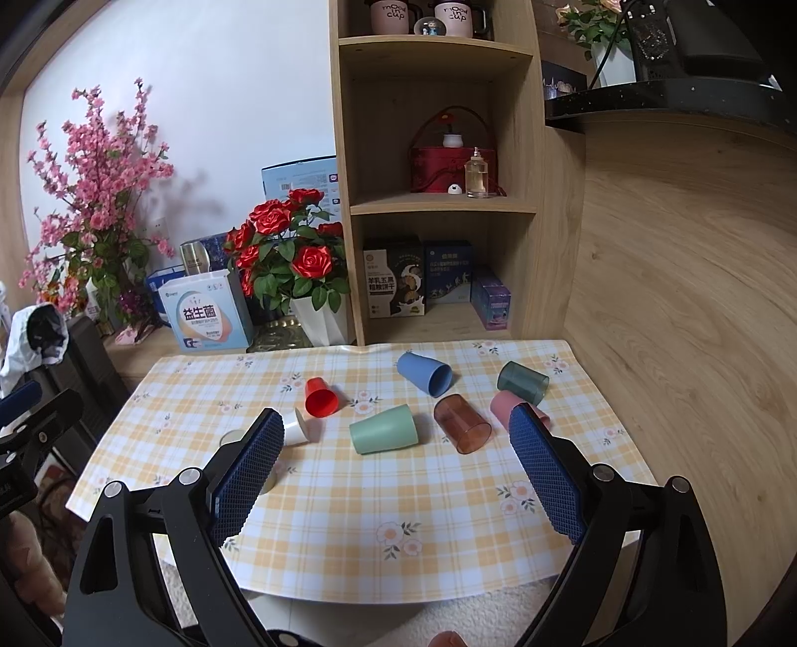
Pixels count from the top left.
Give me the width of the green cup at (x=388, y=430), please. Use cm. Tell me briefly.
The green cup at (x=388, y=430) is approximately 6.1 cm in width.
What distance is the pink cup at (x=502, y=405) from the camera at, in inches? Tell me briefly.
Along the camera's viewing axis, the pink cup at (x=502, y=405) is 19.6 in out.
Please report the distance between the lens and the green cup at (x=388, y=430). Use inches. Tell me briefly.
In camera coordinates, the green cup at (x=388, y=430) has a depth of 18.1 in.
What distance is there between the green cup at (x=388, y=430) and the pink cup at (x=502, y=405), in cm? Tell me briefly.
The green cup at (x=388, y=430) and the pink cup at (x=502, y=405) are 20.0 cm apart.
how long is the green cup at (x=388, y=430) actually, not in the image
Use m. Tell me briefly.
The longest visible dimension of the green cup at (x=388, y=430) is 0.100 m.
